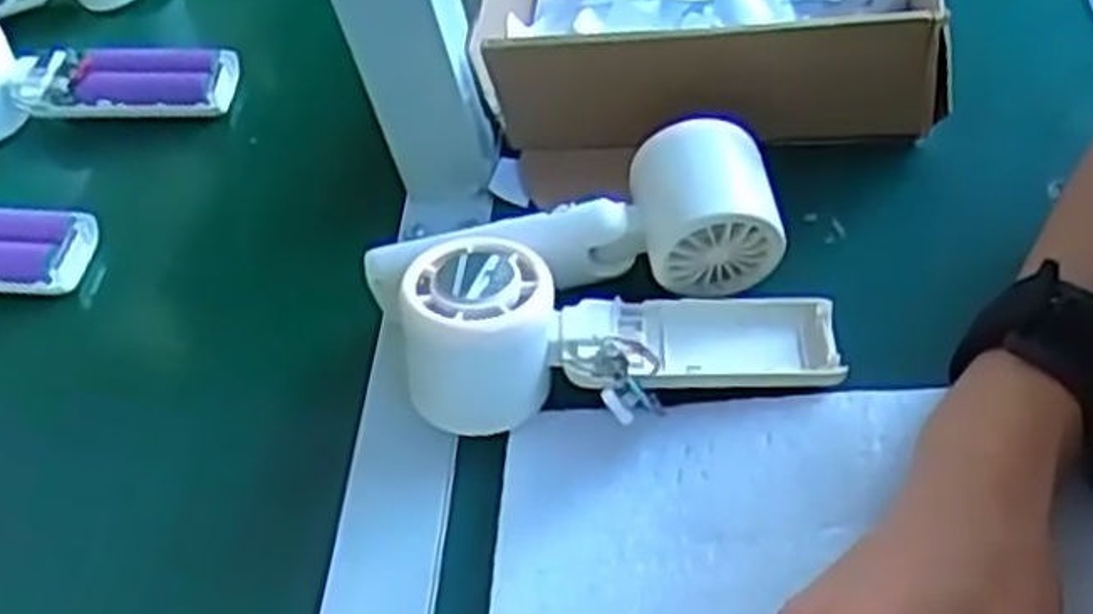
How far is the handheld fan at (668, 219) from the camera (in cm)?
47.4
